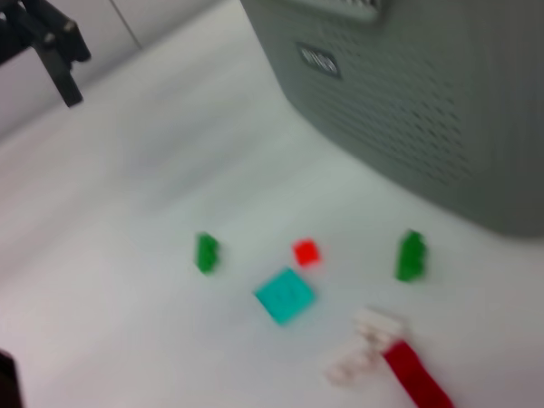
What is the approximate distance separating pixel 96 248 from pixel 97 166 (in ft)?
0.47

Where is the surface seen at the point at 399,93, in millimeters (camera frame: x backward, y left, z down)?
(-328, -76, -66)

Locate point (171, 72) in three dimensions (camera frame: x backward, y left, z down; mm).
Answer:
(-737, 133, -176)

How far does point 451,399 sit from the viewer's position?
0.961 feet

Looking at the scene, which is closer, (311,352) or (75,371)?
(311,352)

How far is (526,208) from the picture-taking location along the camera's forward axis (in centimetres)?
31.6

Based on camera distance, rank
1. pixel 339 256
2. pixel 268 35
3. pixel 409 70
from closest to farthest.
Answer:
pixel 409 70 < pixel 339 256 < pixel 268 35

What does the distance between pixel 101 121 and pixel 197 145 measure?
197mm

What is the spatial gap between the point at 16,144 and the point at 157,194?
333 millimetres

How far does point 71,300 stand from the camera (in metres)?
0.48

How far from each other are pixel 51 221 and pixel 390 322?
1.333 ft

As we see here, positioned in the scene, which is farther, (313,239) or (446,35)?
(313,239)

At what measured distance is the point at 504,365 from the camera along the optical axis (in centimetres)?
29.5

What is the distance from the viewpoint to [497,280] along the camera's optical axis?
333 mm

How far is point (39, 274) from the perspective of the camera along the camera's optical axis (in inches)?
20.93

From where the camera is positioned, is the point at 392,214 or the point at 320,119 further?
the point at 320,119

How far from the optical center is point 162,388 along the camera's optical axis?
37.4 centimetres

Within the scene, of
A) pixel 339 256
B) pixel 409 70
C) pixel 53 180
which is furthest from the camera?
pixel 53 180

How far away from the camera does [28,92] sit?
0.78m

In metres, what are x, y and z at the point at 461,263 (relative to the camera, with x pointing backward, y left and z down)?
(-0.351, -0.121, 0.038)

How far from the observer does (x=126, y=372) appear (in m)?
0.40

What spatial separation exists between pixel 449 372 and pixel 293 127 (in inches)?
11.64

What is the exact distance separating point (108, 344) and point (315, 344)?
172 mm
